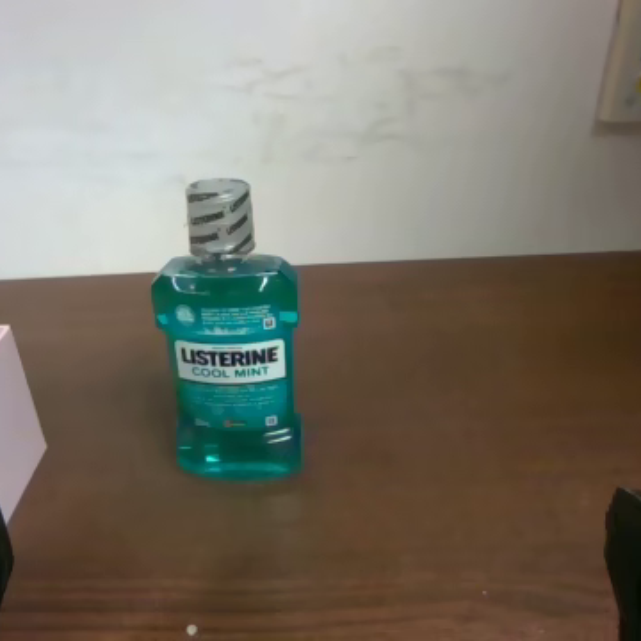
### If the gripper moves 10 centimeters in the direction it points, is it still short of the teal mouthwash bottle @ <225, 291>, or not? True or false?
True

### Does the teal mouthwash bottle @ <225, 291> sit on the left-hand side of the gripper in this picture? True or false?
True

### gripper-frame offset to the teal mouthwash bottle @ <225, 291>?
Left by 3.2 centimeters / down by 4.0 centimeters / forward by 20.5 centimeters

